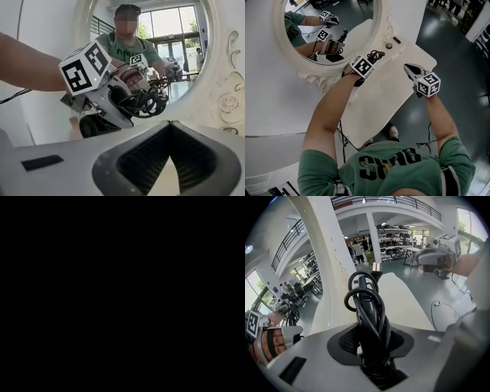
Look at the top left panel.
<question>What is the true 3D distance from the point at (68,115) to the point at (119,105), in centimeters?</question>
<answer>Around 39.6 centimetres, point to point.</answer>
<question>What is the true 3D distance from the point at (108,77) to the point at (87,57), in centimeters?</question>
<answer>Around 7.8 centimetres, point to point.</answer>
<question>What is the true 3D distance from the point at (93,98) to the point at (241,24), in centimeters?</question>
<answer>Around 46.2 centimetres, point to point.</answer>
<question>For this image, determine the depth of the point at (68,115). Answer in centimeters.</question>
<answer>Estimated at 60.4 centimetres.</answer>
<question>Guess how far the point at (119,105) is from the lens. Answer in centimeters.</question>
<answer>About 29.7 centimetres from the camera.</answer>
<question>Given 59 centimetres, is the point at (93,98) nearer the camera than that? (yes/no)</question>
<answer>Yes.</answer>
